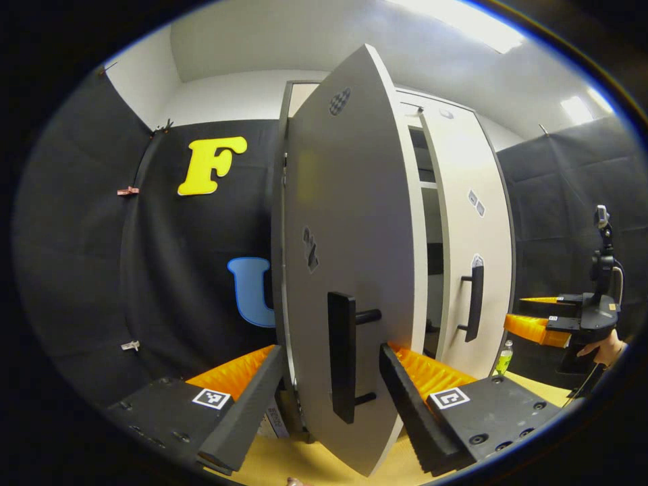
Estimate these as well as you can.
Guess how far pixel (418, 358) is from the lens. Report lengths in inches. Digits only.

4.1

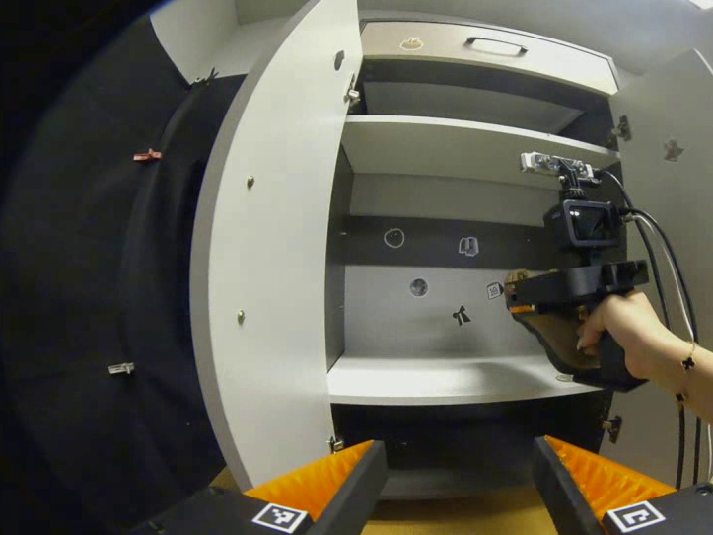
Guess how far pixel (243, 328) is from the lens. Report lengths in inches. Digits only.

7.9

